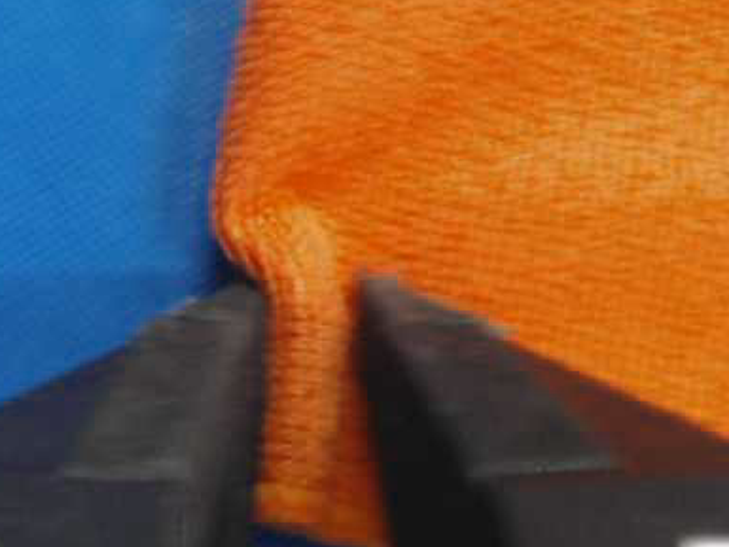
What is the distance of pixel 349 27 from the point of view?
163 millimetres

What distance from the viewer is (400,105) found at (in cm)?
16.4

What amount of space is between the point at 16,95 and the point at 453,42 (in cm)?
5.9

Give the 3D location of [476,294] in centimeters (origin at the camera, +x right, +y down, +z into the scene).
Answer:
(1.5, 0.3, 16.3)

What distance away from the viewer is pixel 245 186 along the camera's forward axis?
0.16 metres

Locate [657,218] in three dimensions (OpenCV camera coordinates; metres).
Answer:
(0.039, -0.007, 0.167)

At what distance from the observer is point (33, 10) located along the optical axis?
15.7 cm

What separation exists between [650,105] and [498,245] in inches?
1.15

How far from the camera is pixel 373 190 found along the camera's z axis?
163mm

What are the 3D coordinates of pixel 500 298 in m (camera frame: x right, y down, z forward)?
(0.018, 0.003, 0.163)

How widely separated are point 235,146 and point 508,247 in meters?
0.04

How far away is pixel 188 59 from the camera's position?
157mm

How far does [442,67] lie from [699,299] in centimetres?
4.7

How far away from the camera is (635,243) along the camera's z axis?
0.17m

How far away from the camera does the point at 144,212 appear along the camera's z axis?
0.15 m

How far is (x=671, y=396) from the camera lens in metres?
0.17

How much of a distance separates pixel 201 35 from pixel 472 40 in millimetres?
37
